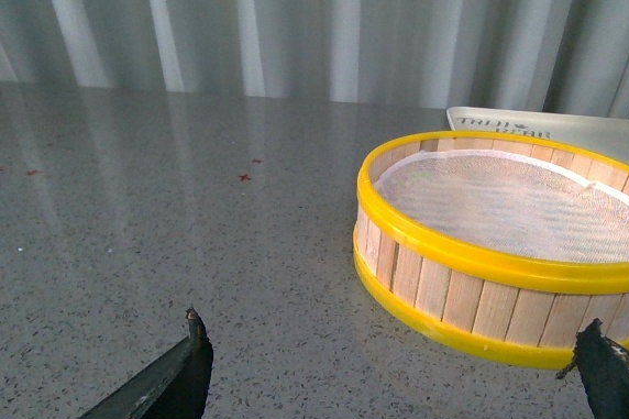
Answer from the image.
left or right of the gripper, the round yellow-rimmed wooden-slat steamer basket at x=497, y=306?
For the round yellow-rimmed wooden-slat steamer basket at x=497, y=306, it's right.
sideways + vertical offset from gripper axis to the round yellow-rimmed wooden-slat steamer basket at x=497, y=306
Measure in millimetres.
To line the gripper up with the round yellow-rimmed wooden-slat steamer basket at x=497, y=306 in its own frame, it should move 67 mm right and 68 mm down.
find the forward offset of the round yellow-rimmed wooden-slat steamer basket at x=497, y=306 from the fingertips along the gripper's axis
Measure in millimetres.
105 mm from the fingertips.
